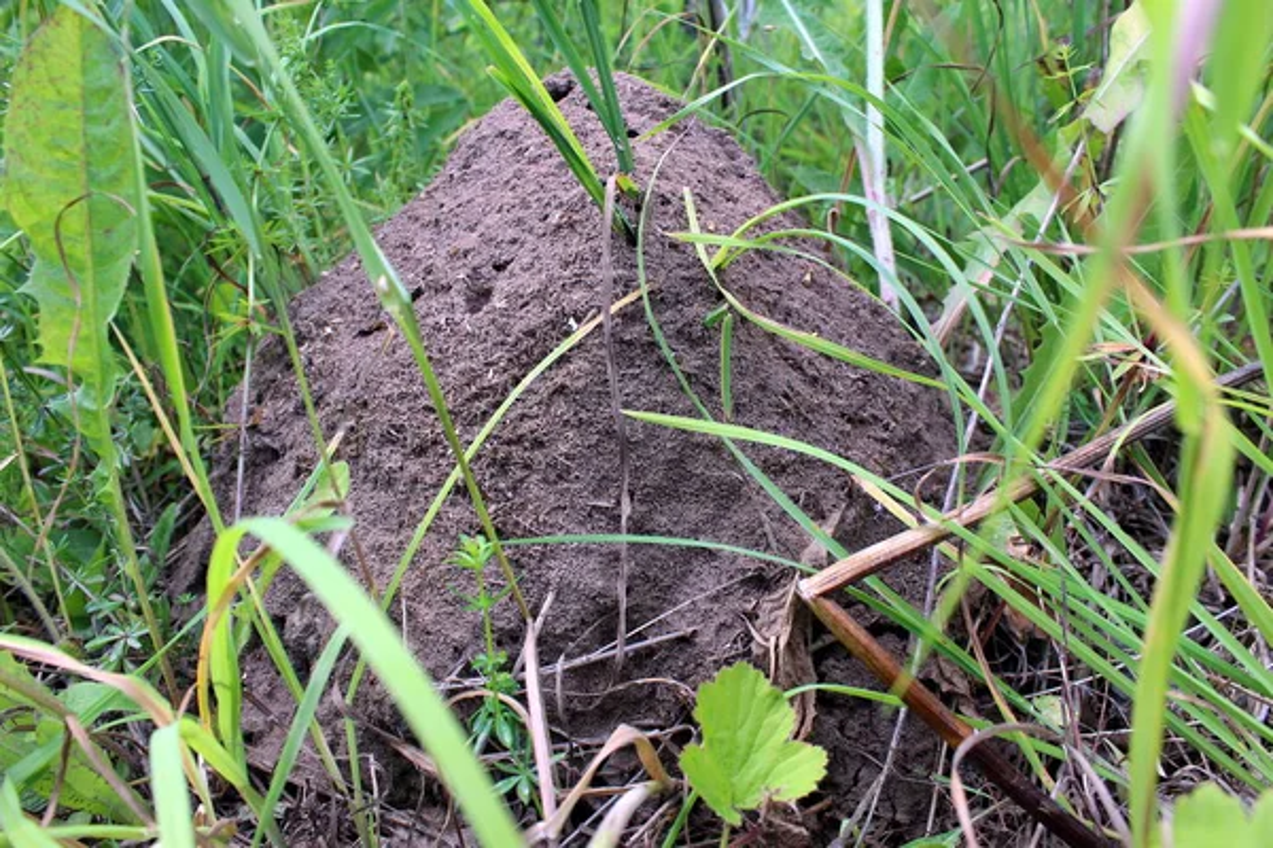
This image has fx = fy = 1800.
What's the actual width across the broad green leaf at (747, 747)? 4.0 cm
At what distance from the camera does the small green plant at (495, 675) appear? 57.4 cm
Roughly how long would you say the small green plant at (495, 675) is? 8.6 cm
